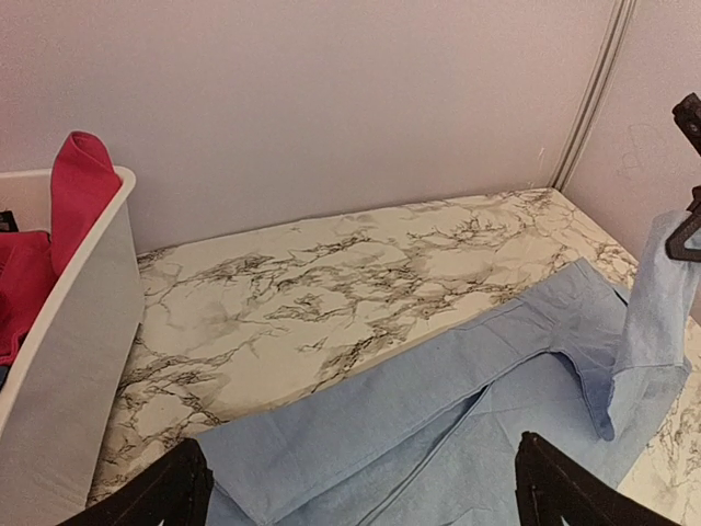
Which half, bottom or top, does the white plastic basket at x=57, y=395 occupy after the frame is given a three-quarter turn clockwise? Bottom
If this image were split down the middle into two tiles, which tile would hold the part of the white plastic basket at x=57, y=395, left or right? Left
